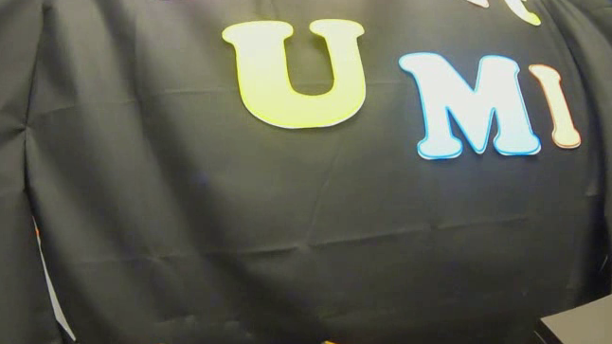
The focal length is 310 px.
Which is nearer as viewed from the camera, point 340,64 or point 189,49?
point 189,49

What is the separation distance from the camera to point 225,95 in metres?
0.633

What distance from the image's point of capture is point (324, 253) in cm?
63.4

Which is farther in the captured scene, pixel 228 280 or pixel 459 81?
pixel 459 81

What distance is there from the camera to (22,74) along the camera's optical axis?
0.460 m

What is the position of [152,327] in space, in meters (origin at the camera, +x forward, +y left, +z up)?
(0.526, 0.323, -0.378)

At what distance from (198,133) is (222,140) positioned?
52mm

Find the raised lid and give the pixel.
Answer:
(610, 341)

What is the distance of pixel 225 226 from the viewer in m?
0.598

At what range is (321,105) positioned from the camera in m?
0.673

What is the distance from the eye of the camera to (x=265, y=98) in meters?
0.653

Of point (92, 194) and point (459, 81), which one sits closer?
point (92, 194)

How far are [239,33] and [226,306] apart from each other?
0.705 metres

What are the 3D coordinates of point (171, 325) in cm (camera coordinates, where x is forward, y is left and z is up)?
(54.3, 28.1, -37.5)

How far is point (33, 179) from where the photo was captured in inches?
17.99

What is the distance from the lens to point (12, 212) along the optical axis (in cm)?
40.0

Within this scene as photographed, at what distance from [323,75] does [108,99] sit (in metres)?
0.472

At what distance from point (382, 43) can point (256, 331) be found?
0.835m
